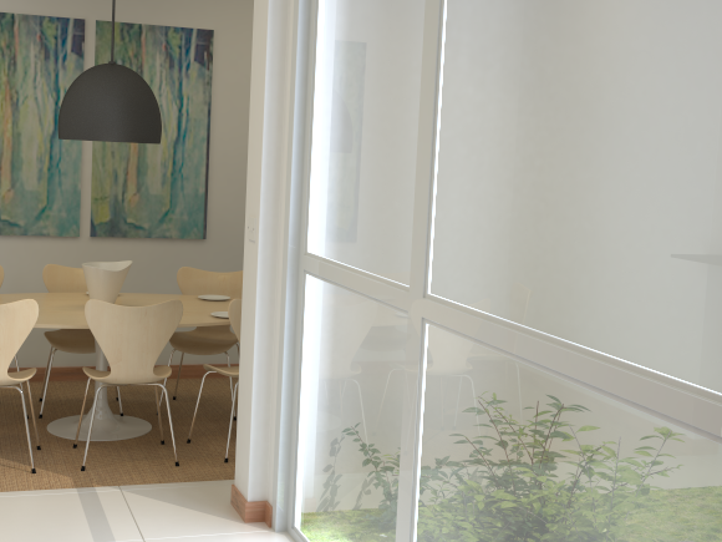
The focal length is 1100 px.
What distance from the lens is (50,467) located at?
18.9ft

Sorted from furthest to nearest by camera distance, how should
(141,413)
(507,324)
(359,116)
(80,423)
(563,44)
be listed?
1. (141,413)
2. (80,423)
3. (359,116)
4. (507,324)
5. (563,44)

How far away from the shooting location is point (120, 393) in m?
7.52

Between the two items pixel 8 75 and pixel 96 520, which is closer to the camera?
pixel 96 520

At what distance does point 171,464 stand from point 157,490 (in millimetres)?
477

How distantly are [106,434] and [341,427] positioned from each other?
255 cm

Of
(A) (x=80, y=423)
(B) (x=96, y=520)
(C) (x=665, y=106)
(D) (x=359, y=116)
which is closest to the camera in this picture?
(C) (x=665, y=106)

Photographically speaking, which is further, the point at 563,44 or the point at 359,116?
the point at 359,116

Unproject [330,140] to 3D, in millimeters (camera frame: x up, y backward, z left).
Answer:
(534, -4494, 125)

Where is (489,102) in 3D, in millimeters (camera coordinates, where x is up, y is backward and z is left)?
(482, -3161, -369)

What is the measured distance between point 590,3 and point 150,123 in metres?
4.00

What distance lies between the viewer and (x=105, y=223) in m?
7.75

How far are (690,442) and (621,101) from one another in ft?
2.58

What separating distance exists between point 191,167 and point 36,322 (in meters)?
2.32

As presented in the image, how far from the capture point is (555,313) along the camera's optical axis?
9.21 ft

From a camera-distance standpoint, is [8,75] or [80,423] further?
[8,75]

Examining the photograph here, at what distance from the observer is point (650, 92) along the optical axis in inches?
95.9

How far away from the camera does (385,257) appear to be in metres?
3.91

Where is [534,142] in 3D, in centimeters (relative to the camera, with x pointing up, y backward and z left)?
(34, -292, -46)

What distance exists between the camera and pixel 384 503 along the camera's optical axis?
3.90 metres

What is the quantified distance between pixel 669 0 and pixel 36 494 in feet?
13.2

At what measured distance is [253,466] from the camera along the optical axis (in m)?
5.05

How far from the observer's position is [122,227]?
25.6ft
